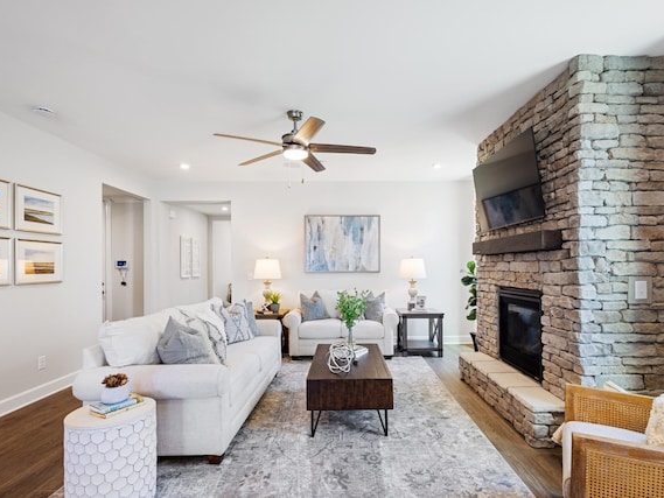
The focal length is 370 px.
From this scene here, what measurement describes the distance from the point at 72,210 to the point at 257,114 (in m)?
2.53

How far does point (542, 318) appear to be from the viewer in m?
2.93

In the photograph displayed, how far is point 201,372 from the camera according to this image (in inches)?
95.7

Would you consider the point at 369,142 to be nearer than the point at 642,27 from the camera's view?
No

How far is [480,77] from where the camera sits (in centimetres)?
270

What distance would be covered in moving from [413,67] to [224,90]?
1.45 m

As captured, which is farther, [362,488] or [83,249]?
[83,249]

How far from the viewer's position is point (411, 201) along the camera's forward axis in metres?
6.11

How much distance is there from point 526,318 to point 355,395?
5.73ft

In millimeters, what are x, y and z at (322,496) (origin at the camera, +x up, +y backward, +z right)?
(-1404, -2116, -49)

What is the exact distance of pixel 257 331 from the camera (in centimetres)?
424

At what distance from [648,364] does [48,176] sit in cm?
548

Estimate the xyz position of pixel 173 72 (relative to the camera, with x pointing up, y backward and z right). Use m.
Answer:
(1.24, -2.68, -1.11)

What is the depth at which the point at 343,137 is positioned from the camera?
13.2 ft

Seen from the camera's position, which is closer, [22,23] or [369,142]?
[22,23]

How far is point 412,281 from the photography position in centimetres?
576

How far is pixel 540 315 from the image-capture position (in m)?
3.01

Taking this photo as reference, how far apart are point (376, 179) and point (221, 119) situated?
119 inches

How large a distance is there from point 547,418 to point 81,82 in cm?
415

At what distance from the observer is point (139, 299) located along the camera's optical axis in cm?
619

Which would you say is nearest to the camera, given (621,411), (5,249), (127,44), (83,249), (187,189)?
(621,411)

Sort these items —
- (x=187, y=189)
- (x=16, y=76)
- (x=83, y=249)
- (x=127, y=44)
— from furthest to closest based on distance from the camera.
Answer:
(x=187, y=189)
(x=83, y=249)
(x=16, y=76)
(x=127, y=44)

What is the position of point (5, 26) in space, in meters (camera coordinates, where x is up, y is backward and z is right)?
(1.26, -2.19, -1.84)
